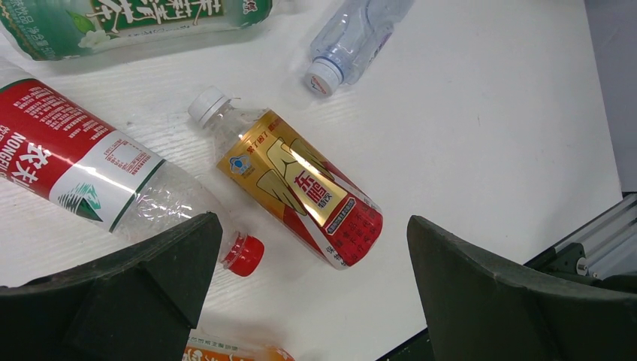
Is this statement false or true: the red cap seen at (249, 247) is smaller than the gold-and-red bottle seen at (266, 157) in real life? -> true
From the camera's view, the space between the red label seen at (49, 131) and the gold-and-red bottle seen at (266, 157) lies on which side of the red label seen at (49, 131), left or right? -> right
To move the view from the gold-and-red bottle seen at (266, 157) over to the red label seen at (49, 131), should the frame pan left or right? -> left
